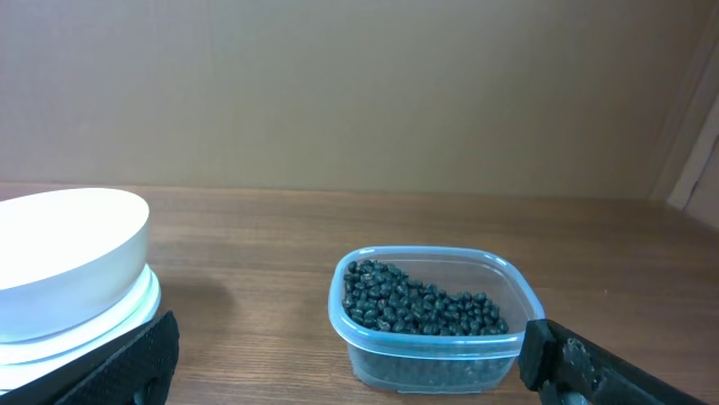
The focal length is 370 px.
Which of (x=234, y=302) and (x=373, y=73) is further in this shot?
(x=373, y=73)

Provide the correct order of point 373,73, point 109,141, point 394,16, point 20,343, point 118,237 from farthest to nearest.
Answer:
1. point 109,141
2. point 373,73
3. point 394,16
4. point 118,237
5. point 20,343

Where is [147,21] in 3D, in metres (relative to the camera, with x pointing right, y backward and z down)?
(-0.303, -0.525, -0.262)

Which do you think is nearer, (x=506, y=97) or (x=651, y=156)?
(x=506, y=97)

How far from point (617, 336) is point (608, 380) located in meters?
0.36

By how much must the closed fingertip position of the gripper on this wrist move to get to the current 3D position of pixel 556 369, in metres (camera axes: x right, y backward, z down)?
(0.047, 0.011, 0.004)

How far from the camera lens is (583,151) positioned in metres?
0.60

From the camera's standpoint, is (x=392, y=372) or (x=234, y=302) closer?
(x=392, y=372)

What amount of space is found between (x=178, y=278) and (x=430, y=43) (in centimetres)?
46.3

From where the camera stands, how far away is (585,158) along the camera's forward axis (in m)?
0.61

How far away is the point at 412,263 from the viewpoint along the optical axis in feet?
1.12

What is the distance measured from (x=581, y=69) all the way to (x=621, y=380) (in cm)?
61.4

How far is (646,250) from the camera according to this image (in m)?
0.49

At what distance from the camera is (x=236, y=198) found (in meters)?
0.60

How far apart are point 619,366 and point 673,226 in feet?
2.16

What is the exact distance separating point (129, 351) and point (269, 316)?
298 millimetres

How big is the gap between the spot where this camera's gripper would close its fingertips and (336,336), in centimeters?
26.1

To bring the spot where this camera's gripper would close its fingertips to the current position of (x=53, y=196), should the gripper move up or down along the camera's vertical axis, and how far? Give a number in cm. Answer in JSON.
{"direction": "up", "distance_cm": 4.0}

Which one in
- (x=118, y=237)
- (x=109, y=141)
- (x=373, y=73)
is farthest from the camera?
(x=109, y=141)

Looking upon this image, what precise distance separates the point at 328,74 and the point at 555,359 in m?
0.53

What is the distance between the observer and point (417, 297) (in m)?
0.32

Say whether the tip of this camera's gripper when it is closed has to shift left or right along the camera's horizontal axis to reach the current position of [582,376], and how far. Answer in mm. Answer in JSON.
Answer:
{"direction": "right", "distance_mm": 47}

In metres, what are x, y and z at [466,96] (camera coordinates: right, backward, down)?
(0.173, -0.567, -0.165)

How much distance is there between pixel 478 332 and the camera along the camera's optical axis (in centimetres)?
30.2

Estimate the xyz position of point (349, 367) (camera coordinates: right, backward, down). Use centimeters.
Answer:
(-0.5, -30.9, 14.0)

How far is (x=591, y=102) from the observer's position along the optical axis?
0.57 meters

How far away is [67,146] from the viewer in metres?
0.61
